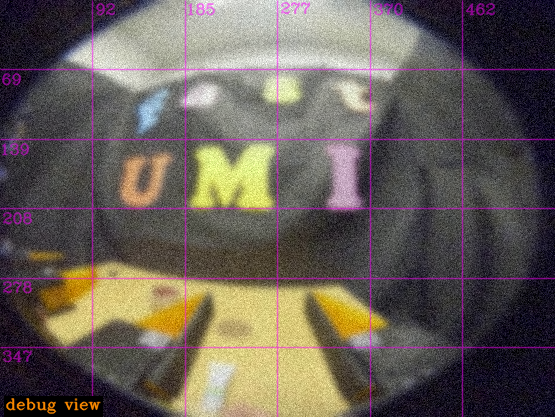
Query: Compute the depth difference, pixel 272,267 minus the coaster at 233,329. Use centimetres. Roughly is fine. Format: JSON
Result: {"answer_cm": 33}
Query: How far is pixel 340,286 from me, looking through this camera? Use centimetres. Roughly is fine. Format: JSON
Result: {"answer_cm": 68}
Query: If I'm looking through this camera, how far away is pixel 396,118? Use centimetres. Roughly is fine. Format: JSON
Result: {"answer_cm": 74}
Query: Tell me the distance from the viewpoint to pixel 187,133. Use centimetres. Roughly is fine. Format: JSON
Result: {"answer_cm": 79}
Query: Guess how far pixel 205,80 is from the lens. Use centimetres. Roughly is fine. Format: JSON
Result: {"answer_cm": 84}
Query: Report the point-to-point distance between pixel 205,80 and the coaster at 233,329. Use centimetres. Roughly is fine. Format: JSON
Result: {"answer_cm": 141}
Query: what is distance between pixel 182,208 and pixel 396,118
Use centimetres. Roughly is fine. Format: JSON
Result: {"answer_cm": 121}
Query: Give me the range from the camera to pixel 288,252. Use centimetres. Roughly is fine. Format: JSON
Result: {"answer_cm": 70}
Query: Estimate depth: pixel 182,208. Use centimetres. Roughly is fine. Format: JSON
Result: {"answer_cm": 72}
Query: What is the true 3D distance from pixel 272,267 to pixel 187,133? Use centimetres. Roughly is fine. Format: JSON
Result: {"answer_cm": 83}
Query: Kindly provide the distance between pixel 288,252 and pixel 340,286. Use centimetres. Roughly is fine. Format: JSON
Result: {"answer_cm": 28}
